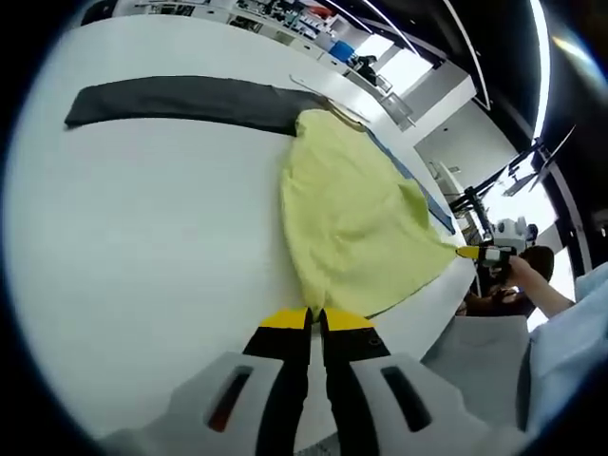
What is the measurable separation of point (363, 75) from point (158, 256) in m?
3.022

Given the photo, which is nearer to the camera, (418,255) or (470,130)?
(418,255)

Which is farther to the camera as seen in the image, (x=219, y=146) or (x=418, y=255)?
(x=418, y=255)

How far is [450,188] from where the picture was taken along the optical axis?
1.861m

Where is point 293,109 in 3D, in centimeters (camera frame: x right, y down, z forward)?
(-3.3, -17.9, 28.1)

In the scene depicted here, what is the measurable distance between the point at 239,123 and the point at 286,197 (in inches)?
4.24

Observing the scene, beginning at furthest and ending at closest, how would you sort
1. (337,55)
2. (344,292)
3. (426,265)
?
(337,55), (426,265), (344,292)

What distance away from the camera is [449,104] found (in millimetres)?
3019

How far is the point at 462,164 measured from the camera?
360.7 cm

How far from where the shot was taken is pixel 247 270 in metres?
0.127

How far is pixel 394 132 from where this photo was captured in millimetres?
740

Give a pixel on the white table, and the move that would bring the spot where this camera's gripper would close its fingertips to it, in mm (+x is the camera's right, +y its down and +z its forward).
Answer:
[143,247], offset (-101, -35, -35)

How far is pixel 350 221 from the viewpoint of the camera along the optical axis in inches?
8.13

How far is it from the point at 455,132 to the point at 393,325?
5331 millimetres

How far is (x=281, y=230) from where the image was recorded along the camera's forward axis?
0.161m

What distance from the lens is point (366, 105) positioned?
693 mm

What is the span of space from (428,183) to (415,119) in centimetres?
385.9

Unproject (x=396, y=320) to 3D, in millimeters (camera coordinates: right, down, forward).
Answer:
(91, 107, 187)
